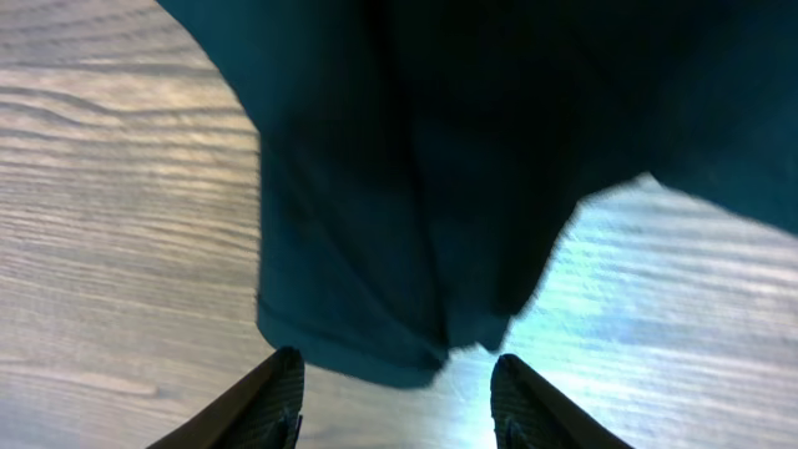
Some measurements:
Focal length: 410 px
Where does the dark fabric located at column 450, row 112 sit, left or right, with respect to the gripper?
Right
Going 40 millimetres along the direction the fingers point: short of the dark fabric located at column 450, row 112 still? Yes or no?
No
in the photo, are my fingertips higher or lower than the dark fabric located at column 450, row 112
Lower
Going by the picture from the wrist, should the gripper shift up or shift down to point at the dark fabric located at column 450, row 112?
Up
